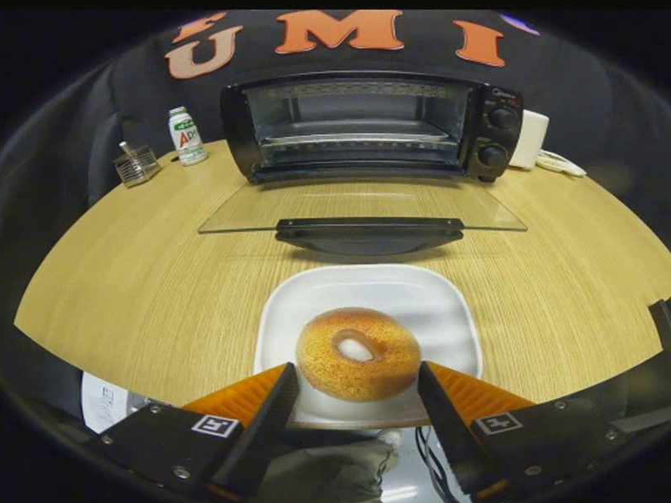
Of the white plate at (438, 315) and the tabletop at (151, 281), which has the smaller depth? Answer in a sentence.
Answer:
Of the white plate at (438, 315) and the tabletop at (151, 281), the shallower in depth is the white plate.
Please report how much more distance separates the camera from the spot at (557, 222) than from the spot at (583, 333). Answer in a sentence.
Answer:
Depth-wise, the spot at (557, 222) exceeds the spot at (583, 333) by 12.2 cm.
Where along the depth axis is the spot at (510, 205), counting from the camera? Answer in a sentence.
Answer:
In this image, the depth of the spot at (510, 205) is roughly 31.2 cm.
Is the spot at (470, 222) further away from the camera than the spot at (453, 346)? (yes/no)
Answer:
Yes
